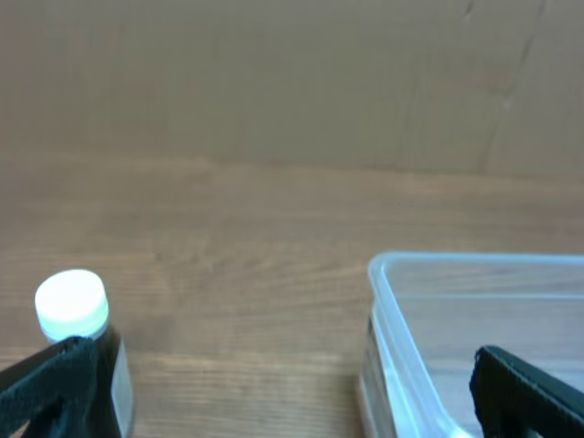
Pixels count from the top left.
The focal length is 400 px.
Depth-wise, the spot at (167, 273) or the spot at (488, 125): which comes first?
The spot at (167, 273).
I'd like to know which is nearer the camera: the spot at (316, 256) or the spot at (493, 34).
The spot at (316, 256).
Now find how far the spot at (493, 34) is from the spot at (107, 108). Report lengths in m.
0.541m.
